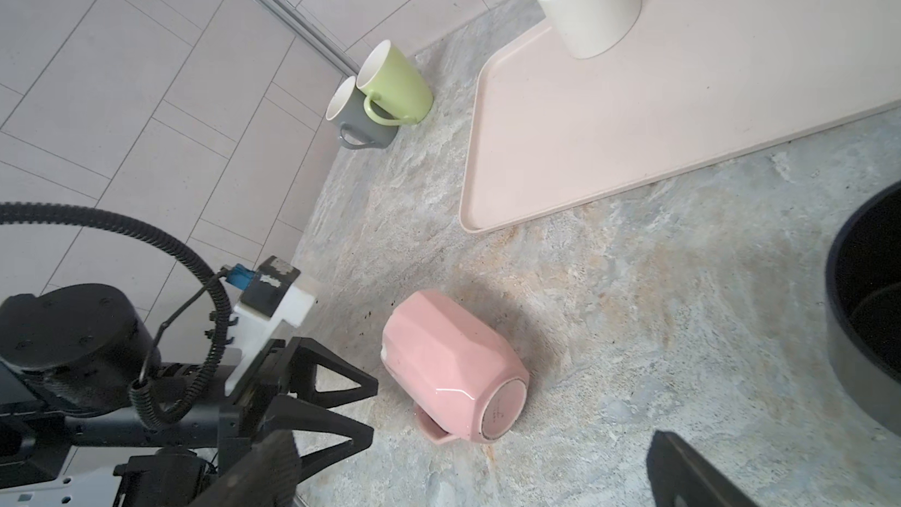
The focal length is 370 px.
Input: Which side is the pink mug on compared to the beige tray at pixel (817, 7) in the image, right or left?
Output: left
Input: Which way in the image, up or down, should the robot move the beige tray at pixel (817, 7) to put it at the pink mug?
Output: down
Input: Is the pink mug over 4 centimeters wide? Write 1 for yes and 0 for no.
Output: 1
